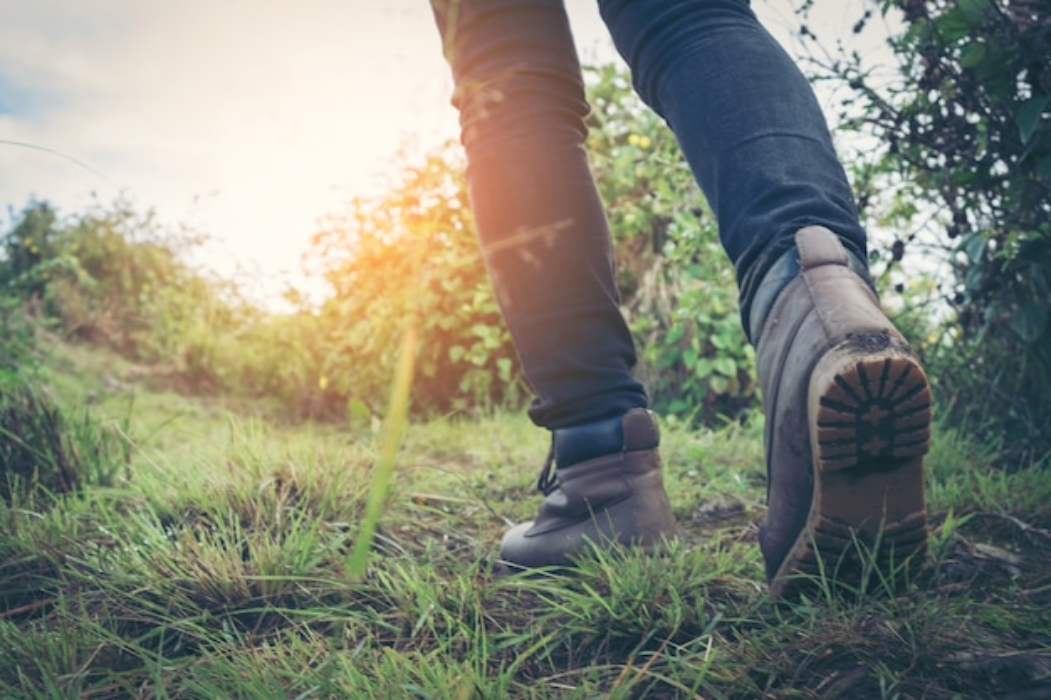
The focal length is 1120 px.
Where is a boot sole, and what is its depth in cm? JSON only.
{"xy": [862, 467], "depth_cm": 77.1}
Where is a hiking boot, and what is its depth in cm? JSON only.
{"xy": [836, 425], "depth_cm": 76.1}
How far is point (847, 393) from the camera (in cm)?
75.7
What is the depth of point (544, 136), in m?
0.91
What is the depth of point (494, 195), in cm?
90.8
